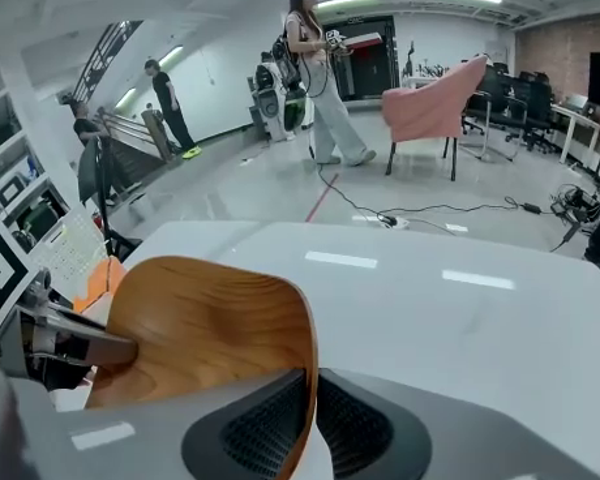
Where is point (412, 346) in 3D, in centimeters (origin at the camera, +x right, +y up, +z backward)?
(10.4, -9.5, -14.8)

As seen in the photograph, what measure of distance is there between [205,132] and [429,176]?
5.304 m

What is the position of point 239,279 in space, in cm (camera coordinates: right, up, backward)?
(-5.1, -3.2, -15.9)

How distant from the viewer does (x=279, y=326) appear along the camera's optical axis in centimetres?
14.2

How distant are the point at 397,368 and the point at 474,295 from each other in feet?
0.402

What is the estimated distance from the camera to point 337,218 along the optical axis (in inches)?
43.34

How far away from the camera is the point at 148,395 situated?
0.129 m

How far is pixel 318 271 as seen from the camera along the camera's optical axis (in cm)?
24.7

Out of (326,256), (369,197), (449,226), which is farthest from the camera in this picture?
(369,197)

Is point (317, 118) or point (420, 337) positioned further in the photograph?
point (317, 118)

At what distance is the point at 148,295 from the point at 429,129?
1.617 m

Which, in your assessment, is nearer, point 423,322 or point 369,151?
point 423,322

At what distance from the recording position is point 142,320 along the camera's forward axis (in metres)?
0.159

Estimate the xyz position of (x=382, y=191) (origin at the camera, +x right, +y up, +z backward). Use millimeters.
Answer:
(538, 332, -1236)

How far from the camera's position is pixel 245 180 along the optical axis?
202.8cm

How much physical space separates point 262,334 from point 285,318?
0.027 metres

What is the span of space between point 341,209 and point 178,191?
2.455m

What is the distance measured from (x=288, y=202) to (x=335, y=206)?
1.158 ft

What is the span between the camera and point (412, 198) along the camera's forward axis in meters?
1.098

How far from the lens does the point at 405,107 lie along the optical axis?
43.22 inches

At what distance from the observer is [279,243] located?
31.3cm

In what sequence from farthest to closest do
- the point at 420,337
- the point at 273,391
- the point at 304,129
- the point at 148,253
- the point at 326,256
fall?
the point at 304,129
the point at 148,253
the point at 326,256
the point at 420,337
the point at 273,391

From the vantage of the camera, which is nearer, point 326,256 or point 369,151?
point 326,256
